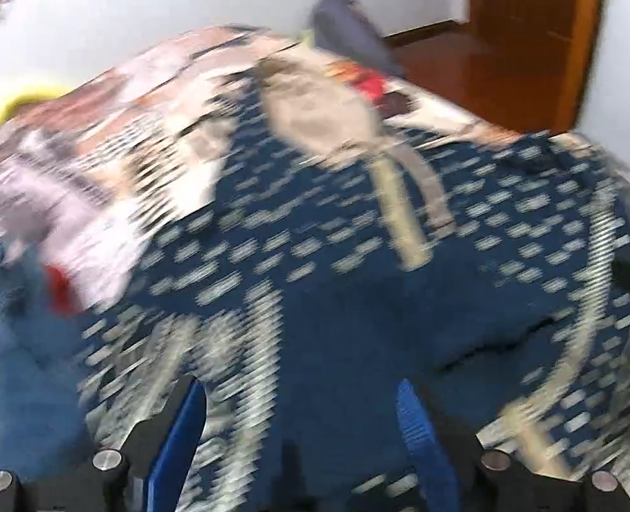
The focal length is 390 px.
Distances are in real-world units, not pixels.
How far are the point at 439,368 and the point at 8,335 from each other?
290 mm
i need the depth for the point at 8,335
206 mm
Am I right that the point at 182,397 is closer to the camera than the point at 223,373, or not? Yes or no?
Yes
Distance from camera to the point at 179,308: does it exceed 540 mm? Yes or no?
No
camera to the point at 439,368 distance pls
228 mm
